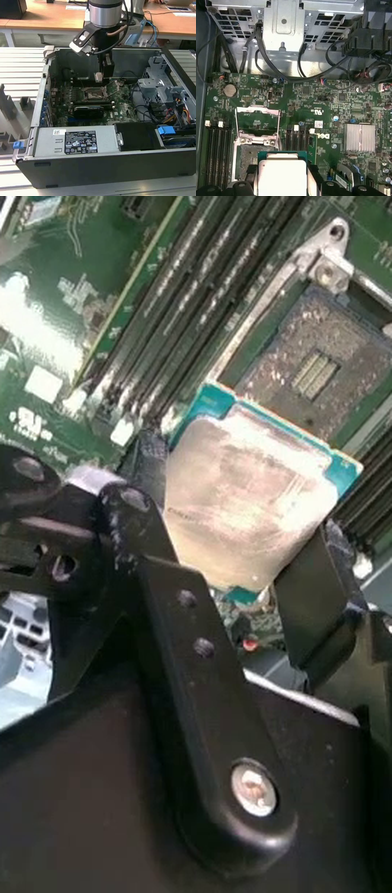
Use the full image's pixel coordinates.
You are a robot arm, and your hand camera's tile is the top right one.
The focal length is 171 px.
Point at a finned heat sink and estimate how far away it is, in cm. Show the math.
Pixel: (360, 137)
Edges: (344, 137), (374, 139)
Apparent size = √((374 − 344)² + (139 − 137)²) = 30 px
Physical size ≈ 4.6 cm
Distance = focal length × physical size / apparent size = 171 × 4.6 / 30 = 26.2 cm
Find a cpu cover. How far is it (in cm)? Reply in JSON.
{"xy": [258, 109], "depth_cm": 22.9}
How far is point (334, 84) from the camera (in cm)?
27.6
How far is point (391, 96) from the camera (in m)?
0.273
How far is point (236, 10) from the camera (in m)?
0.213
